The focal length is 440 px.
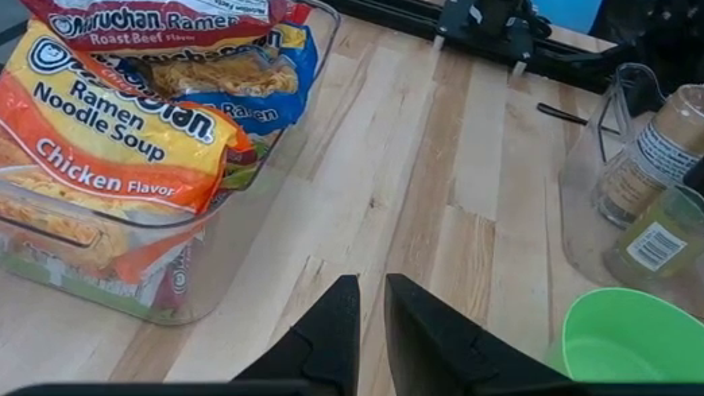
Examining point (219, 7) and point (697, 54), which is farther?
point (697, 54)

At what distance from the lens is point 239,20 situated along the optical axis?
0.23 meters

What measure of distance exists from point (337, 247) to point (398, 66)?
0.29 m

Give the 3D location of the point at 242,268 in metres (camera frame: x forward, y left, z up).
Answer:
(0.291, 0.074, -0.048)

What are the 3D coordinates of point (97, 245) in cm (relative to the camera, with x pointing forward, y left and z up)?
(20.9, 12.5, -2.4)

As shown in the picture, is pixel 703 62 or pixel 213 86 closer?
pixel 213 86

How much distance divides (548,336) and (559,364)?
6.1cm

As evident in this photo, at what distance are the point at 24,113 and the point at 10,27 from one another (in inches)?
88.36

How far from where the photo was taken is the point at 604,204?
1.289ft

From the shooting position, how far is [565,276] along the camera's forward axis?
0.34m

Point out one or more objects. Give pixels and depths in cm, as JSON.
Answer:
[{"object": "packets", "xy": [124, 120], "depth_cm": 21.5}]

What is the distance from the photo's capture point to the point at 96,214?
0.20 metres

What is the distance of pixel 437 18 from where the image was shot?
606 millimetres

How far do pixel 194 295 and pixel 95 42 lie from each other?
154 mm

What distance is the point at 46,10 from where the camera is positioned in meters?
0.23

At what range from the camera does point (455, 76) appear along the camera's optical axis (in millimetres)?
537

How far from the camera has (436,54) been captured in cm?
56.7

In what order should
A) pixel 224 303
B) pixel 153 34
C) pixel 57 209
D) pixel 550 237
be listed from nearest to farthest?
pixel 57 209, pixel 153 34, pixel 224 303, pixel 550 237
